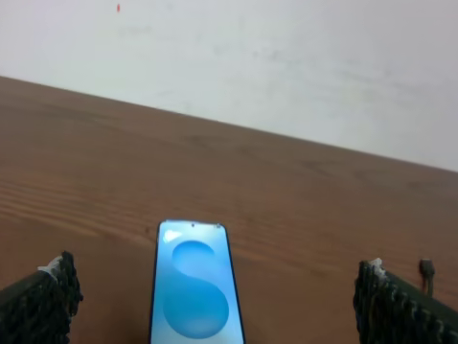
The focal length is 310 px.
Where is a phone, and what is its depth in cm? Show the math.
Pixel: (194, 316)
Opposite edges: (153, 282), (235, 282)
Span in the image = 235 − 153 = 82 px
Actual span ≈ 7.4 cm
Depth = focal length × actual span ÷ span in the image = 310 × 7.4 ÷ 82 = 28.0 cm
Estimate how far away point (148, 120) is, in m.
0.555
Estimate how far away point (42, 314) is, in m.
0.083
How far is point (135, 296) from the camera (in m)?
0.267
